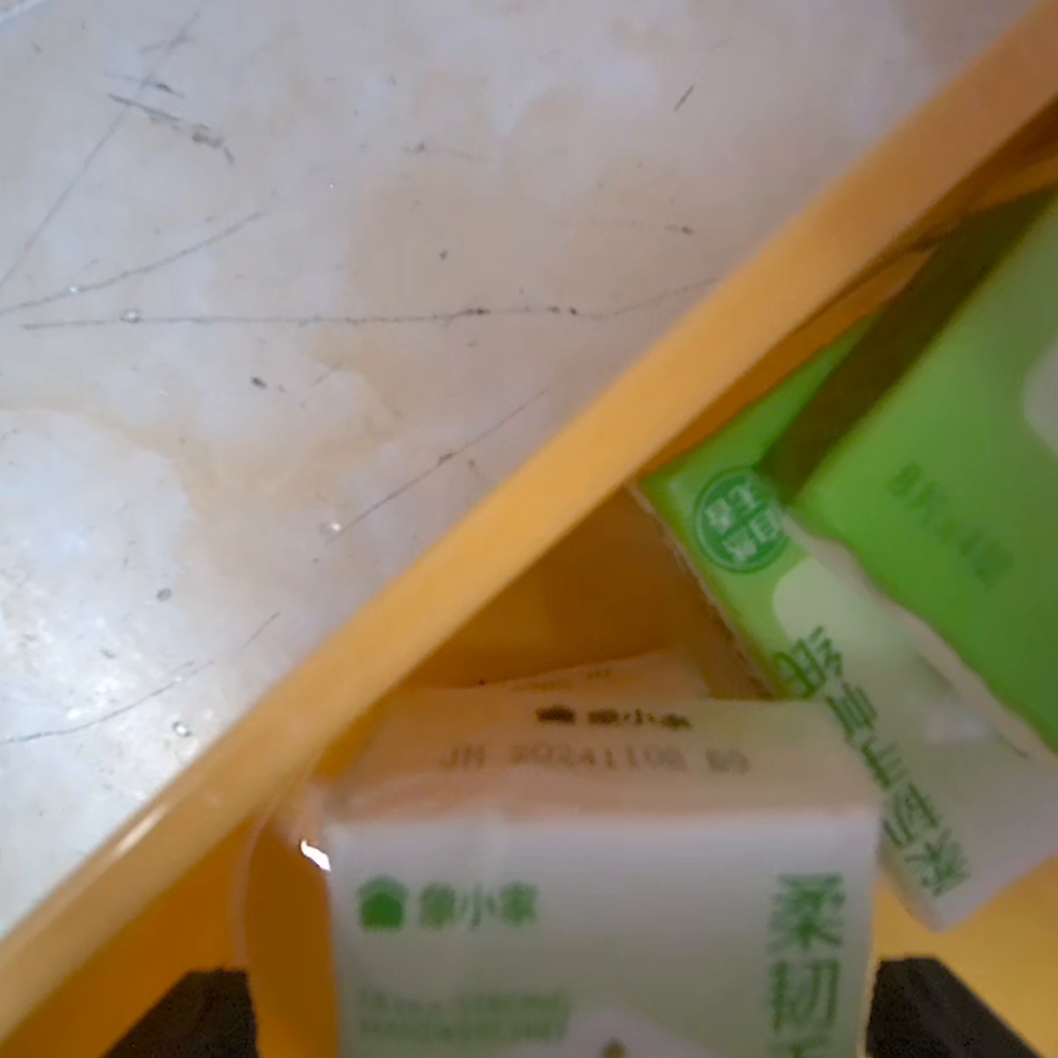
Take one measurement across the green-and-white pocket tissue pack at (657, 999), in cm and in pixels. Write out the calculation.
Physical size: about 5.0 cm
Opposite edges: (339, 999), (864, 999)
Size in the image = 864 - 339 = 525 px
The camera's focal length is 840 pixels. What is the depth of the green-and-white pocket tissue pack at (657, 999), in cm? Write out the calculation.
Distance = focal length * physical size / size in the image = 840 * 5.0 / 525 = 8.0 cm
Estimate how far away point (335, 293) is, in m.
0.13
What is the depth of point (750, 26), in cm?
12.5
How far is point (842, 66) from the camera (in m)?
0.13
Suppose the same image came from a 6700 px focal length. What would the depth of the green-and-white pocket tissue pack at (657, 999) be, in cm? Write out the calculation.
Distance = focal length * physical size / size in the image = 6700 * 5.0 / 525 = 63.8 cm
